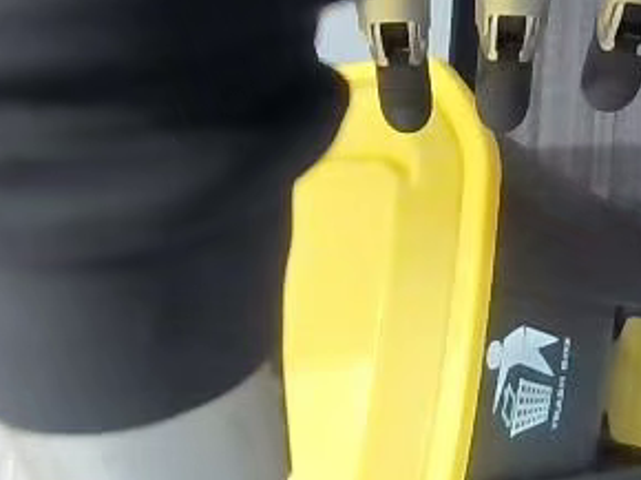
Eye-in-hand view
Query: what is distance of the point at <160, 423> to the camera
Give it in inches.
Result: Roughly 2.4in
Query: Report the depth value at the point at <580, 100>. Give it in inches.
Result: Roughly 29.9in
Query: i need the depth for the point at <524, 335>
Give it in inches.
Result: Roughly 15.3in
